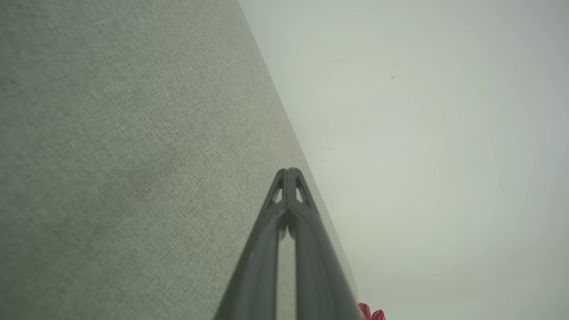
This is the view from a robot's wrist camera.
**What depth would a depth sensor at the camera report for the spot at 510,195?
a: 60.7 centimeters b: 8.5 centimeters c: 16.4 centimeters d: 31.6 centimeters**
a

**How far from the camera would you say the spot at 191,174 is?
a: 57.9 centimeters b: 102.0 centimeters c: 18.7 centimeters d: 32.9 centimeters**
c

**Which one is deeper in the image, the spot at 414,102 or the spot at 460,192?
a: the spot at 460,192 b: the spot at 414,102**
a

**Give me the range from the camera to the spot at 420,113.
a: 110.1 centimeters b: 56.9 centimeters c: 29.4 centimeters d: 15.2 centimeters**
b

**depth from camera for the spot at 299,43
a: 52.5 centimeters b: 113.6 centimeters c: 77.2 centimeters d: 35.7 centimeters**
a

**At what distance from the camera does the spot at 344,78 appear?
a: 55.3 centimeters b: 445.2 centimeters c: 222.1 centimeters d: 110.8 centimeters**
a

